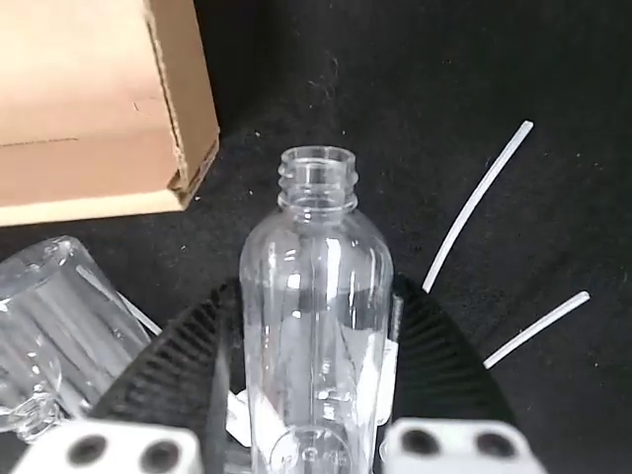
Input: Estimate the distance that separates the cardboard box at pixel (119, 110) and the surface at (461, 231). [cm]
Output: 13.2 cm
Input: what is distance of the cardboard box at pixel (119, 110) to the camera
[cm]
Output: 15.3 cm
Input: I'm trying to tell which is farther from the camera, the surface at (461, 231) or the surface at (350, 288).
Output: the surface at (461, 231)
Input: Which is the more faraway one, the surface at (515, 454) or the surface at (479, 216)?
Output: the surface at (479, 216)
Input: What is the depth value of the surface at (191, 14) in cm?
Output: 13.2 cm
